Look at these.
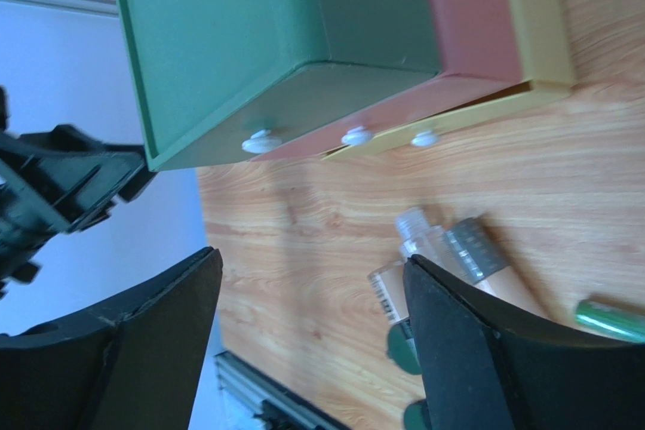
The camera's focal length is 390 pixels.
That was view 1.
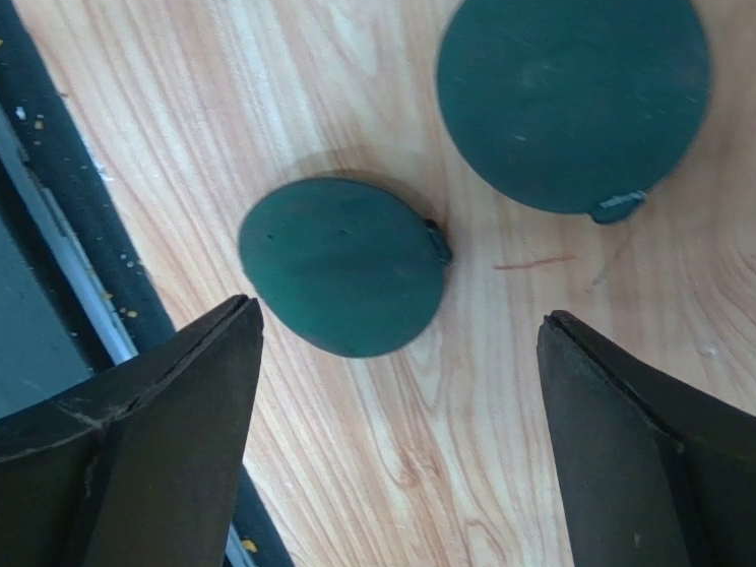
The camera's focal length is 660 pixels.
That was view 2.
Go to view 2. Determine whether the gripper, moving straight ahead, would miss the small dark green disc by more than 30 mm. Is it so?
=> No.
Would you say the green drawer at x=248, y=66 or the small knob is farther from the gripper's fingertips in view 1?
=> small knob
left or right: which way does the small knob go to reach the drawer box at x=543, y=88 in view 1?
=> right
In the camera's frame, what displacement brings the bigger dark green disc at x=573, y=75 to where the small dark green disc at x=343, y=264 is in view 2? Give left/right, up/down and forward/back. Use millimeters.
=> left by 48; down by 38; forward by 31
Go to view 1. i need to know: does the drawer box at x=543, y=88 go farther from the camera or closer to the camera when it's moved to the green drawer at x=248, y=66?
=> closer
